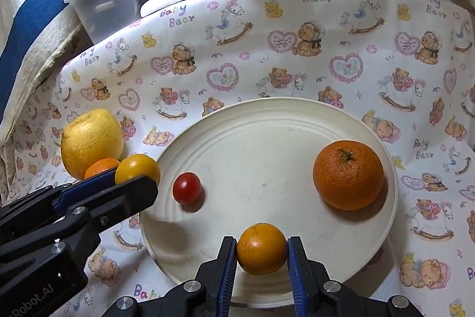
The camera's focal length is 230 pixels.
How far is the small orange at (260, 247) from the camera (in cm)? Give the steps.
Physical span ≈ 2.7 cm
Endpoints: (258, 223), (264, 275)
Span in pixels = √((264 − 258)² + (275 − 223)²) = 52 px
Depth = focal length × physical span / span in pixels = 230 × 2.7 / 52 = 11.9 cm
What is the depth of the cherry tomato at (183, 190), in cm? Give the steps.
Physical span ≈ 2.5 cm
Endpoints: (172, 194), (201, 184)
Span in pixels = √((201 − 172)² + (194 − 184)²) = 31 px
Depth = focal length × physical span / span in pixels = 230 × 2.5 / 31 = 18.5 cm
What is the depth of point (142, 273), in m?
0.15
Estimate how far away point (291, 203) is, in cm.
16.7
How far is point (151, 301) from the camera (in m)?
0.07
